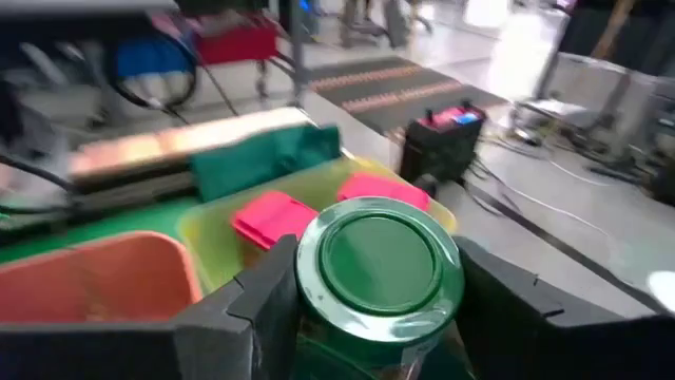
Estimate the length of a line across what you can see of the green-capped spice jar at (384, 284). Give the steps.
Real size ~ 4.3 cm
Opposite edges: (303, 237), (450, 322)
Size in pixels = sqrt((450 - 303)**2 + (322 - 237)**2) = 170 px
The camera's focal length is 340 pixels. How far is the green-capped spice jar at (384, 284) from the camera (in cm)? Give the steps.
Distance from the camera = focal length * real size / size in pixels = 340 * 4.3 / 170 = 8.6 cm
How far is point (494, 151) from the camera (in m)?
2.253
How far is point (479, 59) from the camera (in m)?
3.807
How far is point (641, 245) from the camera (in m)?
1.595
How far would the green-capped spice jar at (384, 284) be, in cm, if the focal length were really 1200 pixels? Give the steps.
Distance from the camera = focal length * real size / size in pixels = 1200 * 4.3 / 170 = 30.4 cm
